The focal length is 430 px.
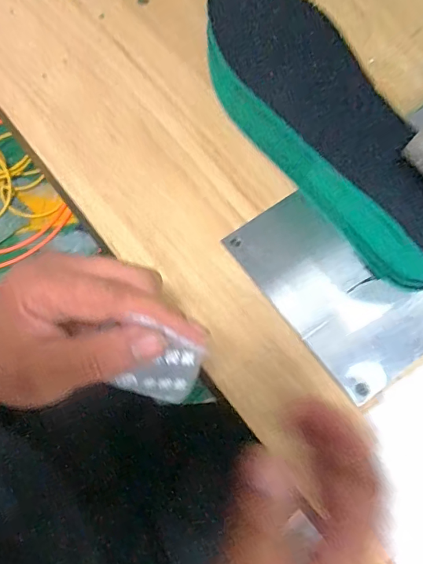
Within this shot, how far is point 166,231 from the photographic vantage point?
31.6 cm

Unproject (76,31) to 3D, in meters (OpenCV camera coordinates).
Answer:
(-0.118, -0.208, 0.364)

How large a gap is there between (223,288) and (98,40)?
24.0 centimetres

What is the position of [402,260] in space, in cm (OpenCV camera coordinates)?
(12.3, -1.2, 31.9)

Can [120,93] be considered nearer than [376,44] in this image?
Yes

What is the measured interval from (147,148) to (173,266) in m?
0.102

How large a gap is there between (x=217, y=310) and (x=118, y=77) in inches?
8.35

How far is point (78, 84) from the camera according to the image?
351 millimetres

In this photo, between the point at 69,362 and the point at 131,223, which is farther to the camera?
the point at 131,223

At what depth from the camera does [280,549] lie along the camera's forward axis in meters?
0.165

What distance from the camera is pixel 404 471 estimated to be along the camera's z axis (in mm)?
284

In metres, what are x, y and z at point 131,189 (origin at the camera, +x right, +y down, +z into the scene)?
(-0.063, -0.067, 0.321)

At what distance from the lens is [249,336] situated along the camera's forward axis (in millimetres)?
297

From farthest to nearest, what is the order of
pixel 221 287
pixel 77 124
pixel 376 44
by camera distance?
pixel 376 44 > pixel 77 124 > pixel 221 287

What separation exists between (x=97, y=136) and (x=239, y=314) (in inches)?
6.89

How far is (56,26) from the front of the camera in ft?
1.196

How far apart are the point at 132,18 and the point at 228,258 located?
237 millimetres

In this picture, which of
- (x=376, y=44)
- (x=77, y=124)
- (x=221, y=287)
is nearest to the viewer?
(x=221, y=287)

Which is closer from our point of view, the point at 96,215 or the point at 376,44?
the point at 96,215

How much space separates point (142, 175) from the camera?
0.328 m

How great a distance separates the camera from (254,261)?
0.388 metres

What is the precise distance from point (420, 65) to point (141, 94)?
0.772ft

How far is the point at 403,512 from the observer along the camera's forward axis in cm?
27.3
